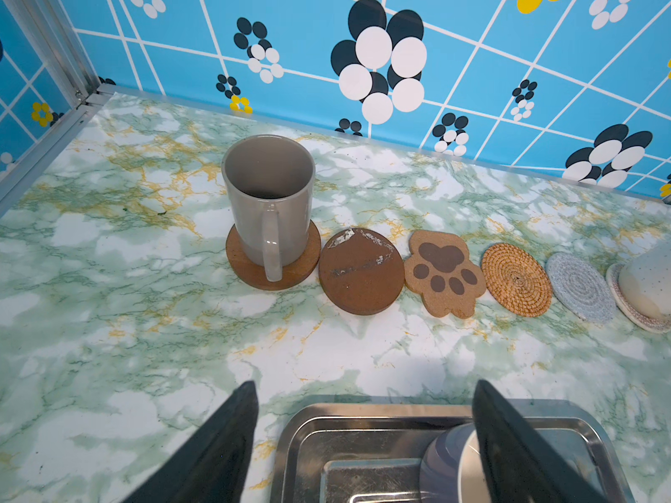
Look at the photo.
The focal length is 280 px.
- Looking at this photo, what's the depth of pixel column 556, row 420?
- about 0.293 m
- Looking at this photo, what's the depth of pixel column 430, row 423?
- about 0.282 m
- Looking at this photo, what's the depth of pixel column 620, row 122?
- about 0.456 m
